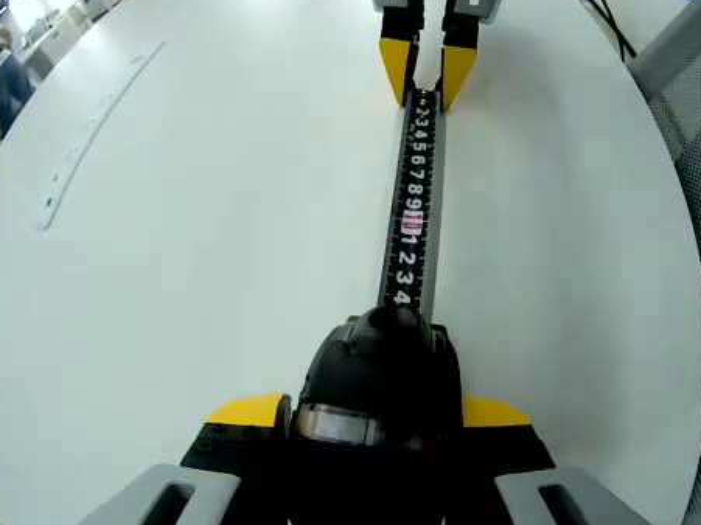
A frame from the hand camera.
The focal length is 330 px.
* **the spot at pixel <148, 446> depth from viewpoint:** 15 cm.
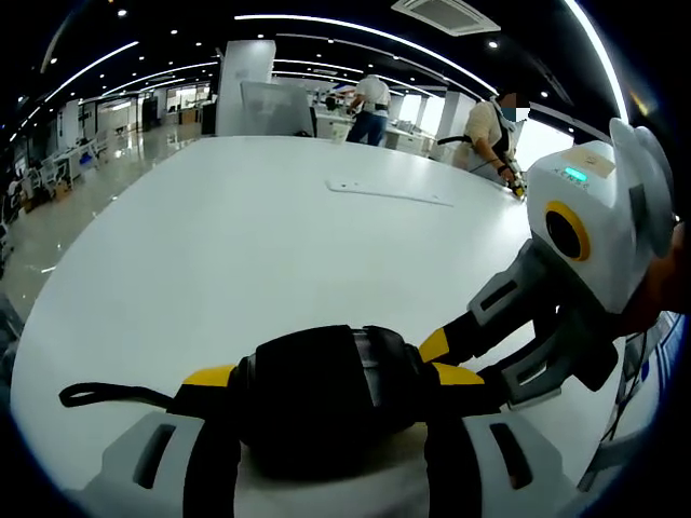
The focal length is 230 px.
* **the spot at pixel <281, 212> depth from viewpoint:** 32 cm.
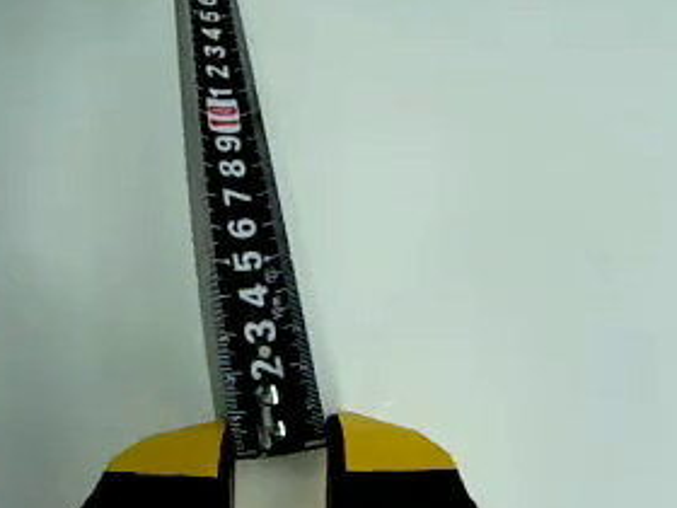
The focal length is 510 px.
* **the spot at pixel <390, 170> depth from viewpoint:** 16 cm.
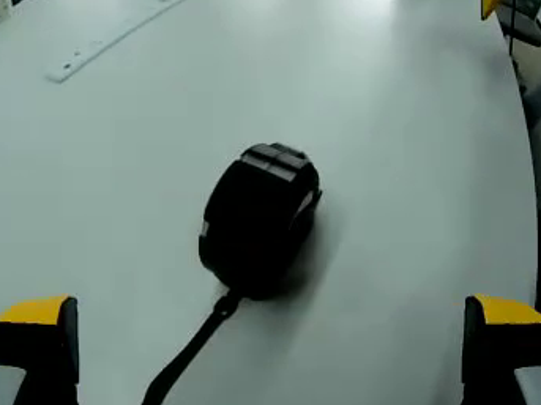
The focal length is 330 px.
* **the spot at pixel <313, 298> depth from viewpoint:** 22 cm.
